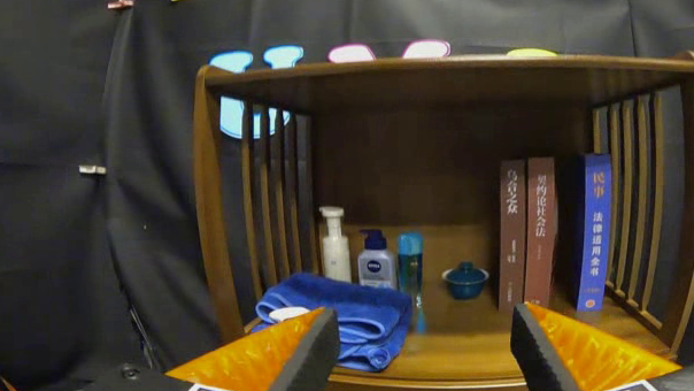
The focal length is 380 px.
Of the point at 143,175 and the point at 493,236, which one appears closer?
the point at 493,236

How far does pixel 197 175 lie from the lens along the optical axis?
1.300 ft

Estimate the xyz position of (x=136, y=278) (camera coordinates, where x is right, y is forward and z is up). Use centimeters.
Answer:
(-82.0, 124.3, -37.9)

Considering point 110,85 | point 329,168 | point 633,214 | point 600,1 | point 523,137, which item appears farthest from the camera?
point 110,85

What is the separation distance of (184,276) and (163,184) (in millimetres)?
373

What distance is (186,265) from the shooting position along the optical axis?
1247 millimetres

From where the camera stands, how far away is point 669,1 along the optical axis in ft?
2.358

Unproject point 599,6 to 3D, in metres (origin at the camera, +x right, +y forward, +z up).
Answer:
(0.864, 0.942, 0.761)

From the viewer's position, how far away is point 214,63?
1.178 m

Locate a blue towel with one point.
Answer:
(342, 314)

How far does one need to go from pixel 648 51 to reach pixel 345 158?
1.088m

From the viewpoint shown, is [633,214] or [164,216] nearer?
[633,214]

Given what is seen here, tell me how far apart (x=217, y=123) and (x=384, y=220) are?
401mm

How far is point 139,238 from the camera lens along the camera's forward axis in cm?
123.6

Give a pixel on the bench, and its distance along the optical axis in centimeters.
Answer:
(475,352), 41.5 centimeters

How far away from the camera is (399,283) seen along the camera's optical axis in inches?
23.67

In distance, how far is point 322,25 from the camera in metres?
1.147

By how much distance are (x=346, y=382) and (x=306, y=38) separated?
114.6 cm

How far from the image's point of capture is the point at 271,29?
45.66 inches
